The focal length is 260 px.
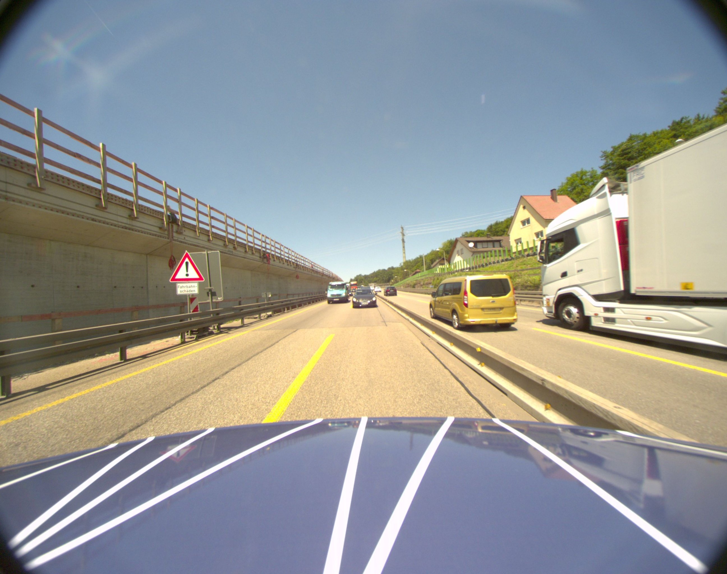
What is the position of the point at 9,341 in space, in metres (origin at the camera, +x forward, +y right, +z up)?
(6.72, -9.34, -1.37)

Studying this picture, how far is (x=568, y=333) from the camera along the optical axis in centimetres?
773

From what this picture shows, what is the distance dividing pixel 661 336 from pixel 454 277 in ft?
88.0

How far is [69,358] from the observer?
4829 mm

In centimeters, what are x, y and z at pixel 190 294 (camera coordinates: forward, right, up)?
(867, -592, -16)

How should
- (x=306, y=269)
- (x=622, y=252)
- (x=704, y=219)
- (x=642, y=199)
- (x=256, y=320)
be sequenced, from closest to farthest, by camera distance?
1. (x=704, y=219)
2. (x=642, y=199)
3. (x=622, y=252)
4. (x=256, y=320)
5. (x=306, y=269)

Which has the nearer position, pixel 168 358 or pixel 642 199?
pixel 642 199

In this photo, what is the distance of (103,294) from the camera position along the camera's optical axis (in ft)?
30.0

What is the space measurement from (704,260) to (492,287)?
3375mm

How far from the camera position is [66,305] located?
8.02 meters

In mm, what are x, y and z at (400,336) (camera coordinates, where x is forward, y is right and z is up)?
(8324, 1164, -1518)

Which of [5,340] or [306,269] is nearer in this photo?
[5,340]

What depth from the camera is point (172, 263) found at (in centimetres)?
1110

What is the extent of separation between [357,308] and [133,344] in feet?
47.0

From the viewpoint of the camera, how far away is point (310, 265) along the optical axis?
129ft

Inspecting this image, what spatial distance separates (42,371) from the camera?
14.4 feet

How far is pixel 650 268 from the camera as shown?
5392 millimetres

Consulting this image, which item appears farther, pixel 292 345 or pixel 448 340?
pixel 292 345

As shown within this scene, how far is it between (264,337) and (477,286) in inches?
282

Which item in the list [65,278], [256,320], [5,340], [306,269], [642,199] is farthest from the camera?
[306,269]

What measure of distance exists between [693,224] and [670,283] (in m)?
1.21

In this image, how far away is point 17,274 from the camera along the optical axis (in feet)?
22.7

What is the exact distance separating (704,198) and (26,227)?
15.0 meters
